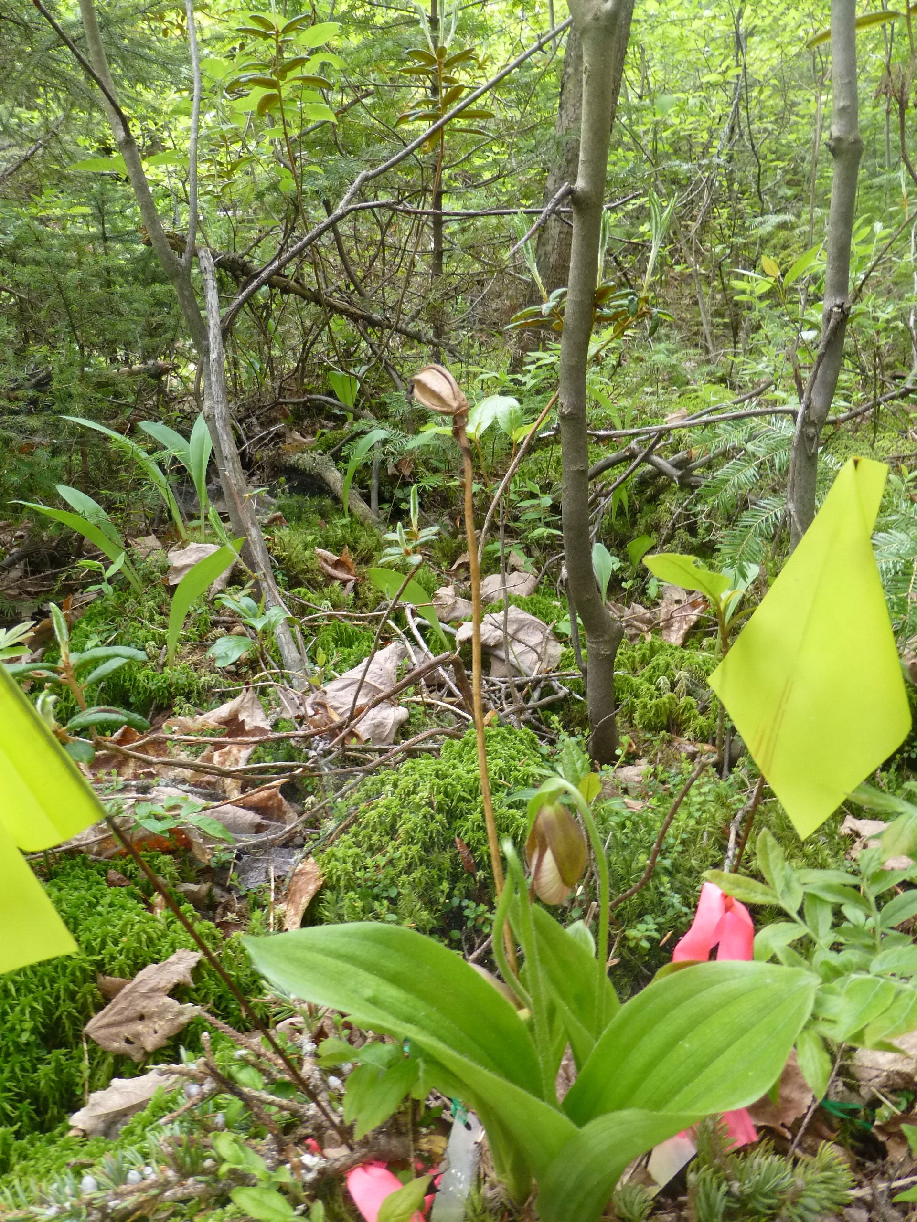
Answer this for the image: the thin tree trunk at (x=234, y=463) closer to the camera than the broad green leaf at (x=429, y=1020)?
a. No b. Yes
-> a. No
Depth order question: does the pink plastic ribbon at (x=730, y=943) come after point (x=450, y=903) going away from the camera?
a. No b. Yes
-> a. No
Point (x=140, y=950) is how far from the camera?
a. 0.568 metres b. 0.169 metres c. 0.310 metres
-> a. 0.568 metres
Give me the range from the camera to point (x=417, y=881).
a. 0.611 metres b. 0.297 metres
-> a. 0.611 metres
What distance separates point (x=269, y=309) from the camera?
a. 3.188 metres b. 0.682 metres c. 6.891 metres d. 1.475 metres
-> d. 1.475 metres
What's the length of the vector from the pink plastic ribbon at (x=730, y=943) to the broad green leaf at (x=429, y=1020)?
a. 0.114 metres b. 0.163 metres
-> b. 0.163 metres
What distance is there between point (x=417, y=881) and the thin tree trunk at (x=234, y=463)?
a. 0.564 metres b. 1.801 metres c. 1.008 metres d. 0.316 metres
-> a. 0.564 metres
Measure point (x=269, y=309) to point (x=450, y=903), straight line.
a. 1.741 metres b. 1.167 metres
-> b. 1.167 metres
